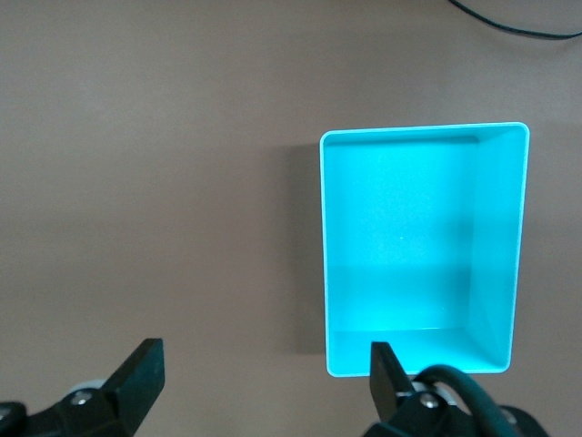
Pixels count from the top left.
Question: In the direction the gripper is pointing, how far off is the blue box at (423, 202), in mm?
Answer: Something like 358 mm.

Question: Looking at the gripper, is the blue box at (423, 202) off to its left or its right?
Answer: Right for the blue box at (423, 202).

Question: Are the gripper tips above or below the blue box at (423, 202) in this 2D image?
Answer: The gripper tips appear below the blue box at (423, 202) in the 2D image.

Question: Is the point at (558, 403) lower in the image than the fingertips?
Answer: Yes.

